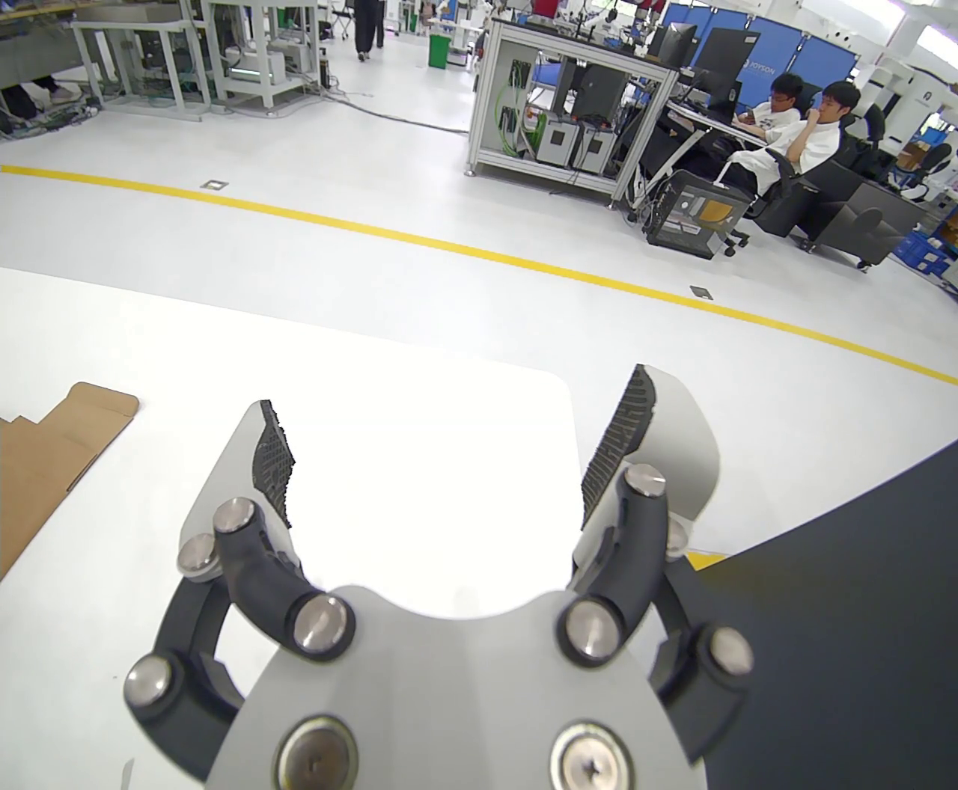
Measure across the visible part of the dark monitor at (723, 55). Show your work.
Actual span ~ 23.4 cm
Edges: (715, 72), (736, 30)
Span in pixels = sqrt((736 - 715)**2 + (72 - 30)**2) = 47 px
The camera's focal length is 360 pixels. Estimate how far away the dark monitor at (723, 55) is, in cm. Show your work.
Depth = focal length * actual span / span in pixels = 360 * 23.4 / 47 = 179.2 cm
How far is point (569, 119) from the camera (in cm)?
241.2
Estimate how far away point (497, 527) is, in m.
0.31
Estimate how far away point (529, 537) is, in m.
0.31
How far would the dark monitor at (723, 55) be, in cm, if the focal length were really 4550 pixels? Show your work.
Depth = focal length * actual span / span in pixels = 4550 * 23.4 / 47 = 2265.3 cm
